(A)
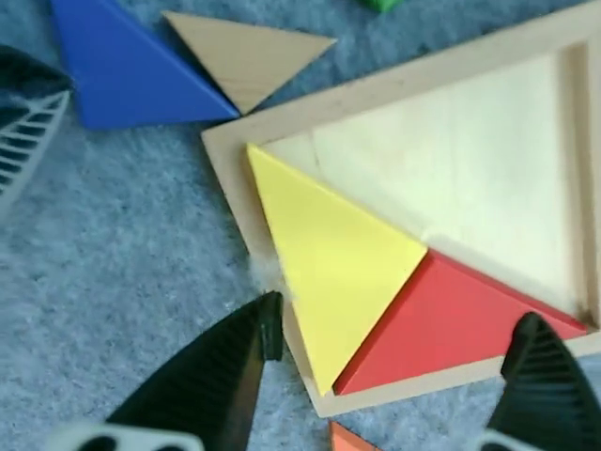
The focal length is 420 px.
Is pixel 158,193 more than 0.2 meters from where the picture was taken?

No

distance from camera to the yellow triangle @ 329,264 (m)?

Estimated at 0.143 meters.

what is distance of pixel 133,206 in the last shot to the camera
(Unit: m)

Around 0.144 meters.

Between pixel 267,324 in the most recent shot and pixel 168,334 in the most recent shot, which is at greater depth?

The farther one is pixel 168,334 in the most recent shot.

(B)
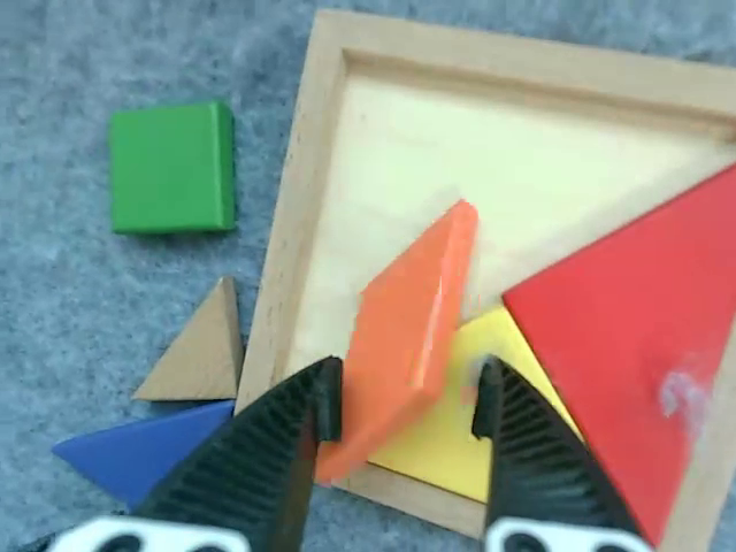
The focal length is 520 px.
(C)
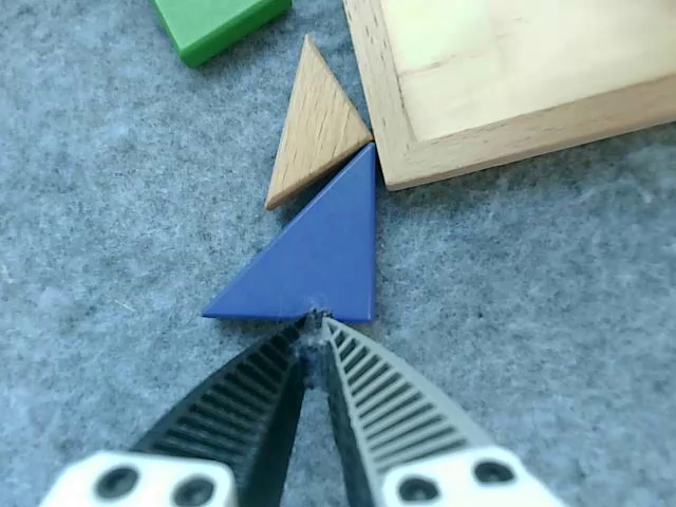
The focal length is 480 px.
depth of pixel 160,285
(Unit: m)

The depth is 0.138 meters.

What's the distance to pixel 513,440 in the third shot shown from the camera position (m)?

Roughly 0.122 meters from the viewpoint.

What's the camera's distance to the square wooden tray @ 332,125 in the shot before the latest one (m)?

Somewhere near 0.135 meters.

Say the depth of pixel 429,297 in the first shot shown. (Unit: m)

Roughly 0.148 meters.

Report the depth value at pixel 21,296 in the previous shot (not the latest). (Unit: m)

I'd say 0.167 meters.

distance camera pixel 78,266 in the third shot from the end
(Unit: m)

Pixel 78,266 in the third shot from the end sits about 0.153 meters away.

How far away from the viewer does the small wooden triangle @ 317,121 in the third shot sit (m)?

0.125 meters or so.

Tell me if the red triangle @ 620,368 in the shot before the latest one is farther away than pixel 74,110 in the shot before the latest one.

No

